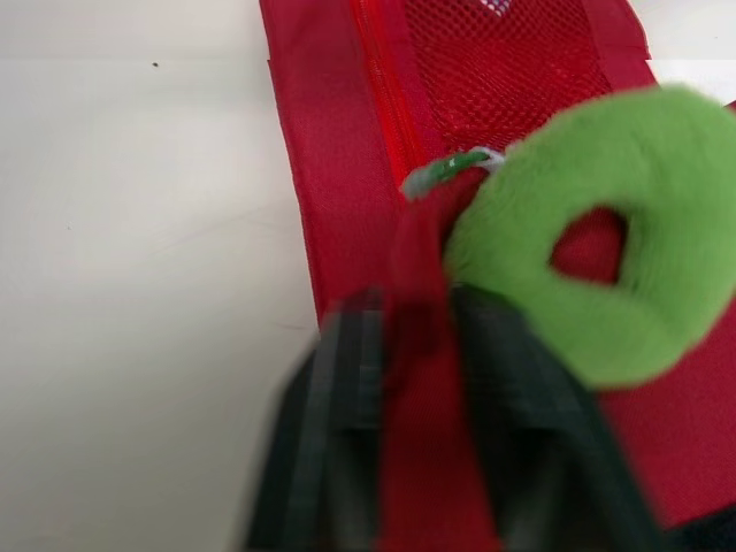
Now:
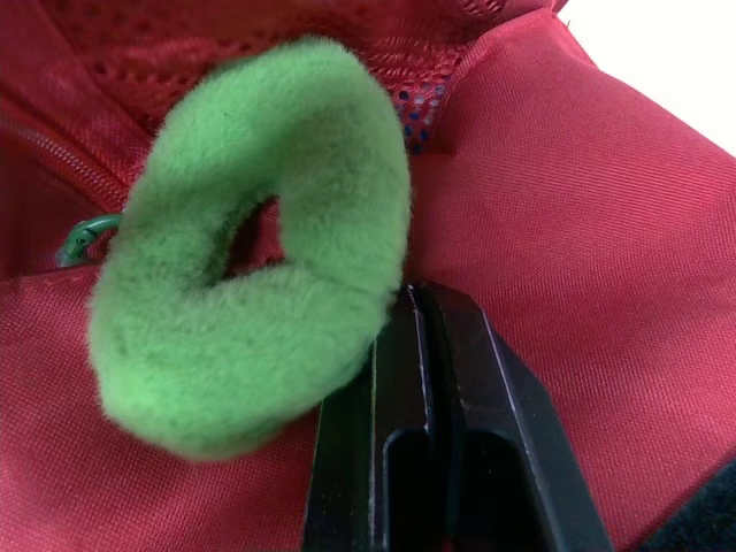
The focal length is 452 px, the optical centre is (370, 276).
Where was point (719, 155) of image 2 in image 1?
out of view
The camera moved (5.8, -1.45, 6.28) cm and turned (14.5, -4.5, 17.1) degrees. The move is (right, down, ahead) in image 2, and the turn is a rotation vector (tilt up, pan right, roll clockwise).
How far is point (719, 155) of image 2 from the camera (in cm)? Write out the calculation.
In image 1: out of view, so can't triangulate
Estimated depth ≈ 9.1 cm
